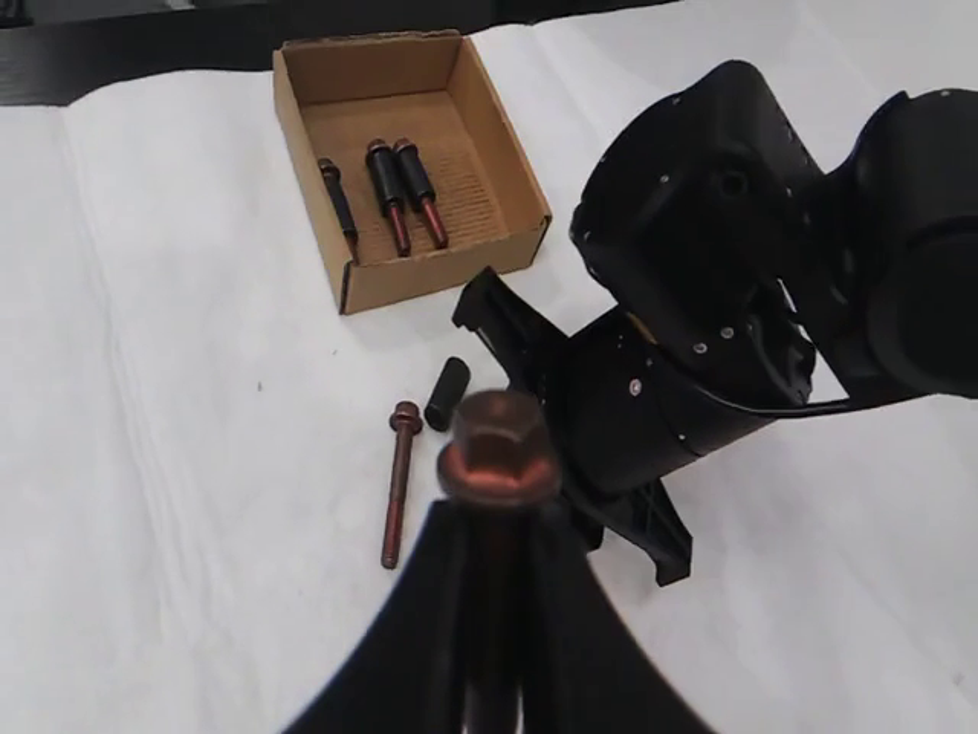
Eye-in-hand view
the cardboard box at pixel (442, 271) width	13.3 centimeters.
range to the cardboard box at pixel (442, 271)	40.8 centimeters.
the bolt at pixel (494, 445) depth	10.0 centimeters.
